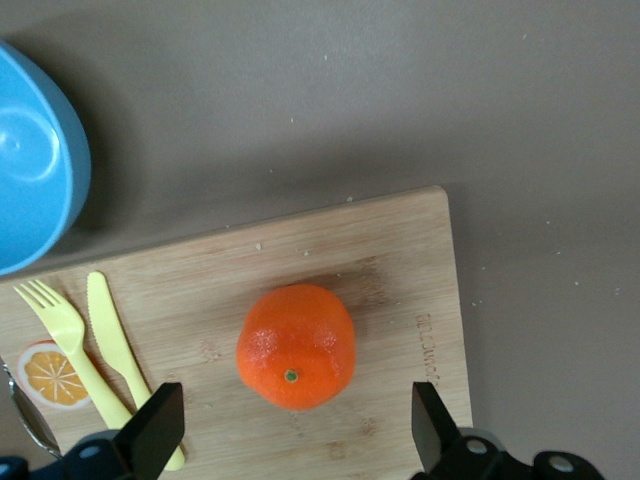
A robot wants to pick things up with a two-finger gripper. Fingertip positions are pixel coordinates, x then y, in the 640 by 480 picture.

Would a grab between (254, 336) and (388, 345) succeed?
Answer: No

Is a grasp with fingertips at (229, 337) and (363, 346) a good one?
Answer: Yes

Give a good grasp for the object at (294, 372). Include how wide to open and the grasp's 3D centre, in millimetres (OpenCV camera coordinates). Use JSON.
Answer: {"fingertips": [[224, 336], [368, 347]], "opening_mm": 90, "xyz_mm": [-16, 61, 242]}

